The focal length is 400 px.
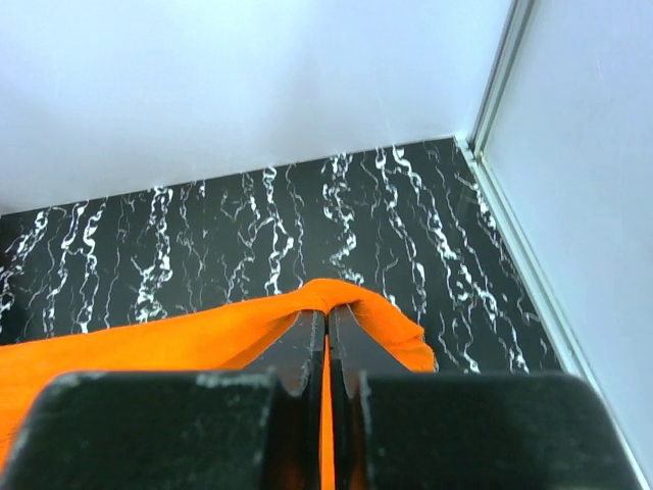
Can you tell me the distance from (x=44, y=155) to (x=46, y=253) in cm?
17.7

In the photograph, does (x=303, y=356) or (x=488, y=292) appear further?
(x=488, y=292)

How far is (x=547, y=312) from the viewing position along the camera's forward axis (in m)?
0.60

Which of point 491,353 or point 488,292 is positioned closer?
point 491,353

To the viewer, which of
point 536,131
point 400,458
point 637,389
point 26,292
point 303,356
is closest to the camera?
point 400,458

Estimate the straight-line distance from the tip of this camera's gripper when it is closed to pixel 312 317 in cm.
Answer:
3.5

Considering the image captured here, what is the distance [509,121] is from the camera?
0.68 m

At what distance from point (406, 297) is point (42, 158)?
66.0 cm

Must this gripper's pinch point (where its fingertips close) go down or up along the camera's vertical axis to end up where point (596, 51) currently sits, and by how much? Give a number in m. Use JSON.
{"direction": "up", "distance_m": 0.253}

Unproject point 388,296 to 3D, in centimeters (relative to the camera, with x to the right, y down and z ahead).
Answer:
(9.0, 7.4, 62.9)

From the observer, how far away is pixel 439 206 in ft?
2.33

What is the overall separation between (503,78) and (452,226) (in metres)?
0.26

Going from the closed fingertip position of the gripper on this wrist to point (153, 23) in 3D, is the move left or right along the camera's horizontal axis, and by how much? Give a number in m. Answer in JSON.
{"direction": "left", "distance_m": 0.234}

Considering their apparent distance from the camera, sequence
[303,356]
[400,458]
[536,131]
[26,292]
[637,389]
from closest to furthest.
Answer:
[400,458] → [303,356] → [637,389] → [536,131] → [26,292]

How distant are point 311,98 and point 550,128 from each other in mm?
373

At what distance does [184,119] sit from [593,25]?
1.933 feet

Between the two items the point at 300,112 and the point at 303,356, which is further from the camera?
the point at 300,112

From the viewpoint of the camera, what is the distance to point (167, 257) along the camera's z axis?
27.52 inches

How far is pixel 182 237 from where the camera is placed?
28.31 inches

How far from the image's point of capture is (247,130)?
2.308ft

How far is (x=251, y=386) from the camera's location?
0.03 m

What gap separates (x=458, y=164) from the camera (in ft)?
2.49

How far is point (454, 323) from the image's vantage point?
0.60 m

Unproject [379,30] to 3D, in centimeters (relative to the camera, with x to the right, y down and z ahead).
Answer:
(7.2, -32.4, 58.7)

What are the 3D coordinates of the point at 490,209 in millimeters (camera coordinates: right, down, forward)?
(280, -70, 700)

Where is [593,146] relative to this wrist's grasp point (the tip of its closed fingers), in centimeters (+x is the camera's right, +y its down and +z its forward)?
(33.3, -14.9, 35.0)

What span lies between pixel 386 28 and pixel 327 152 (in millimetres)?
255
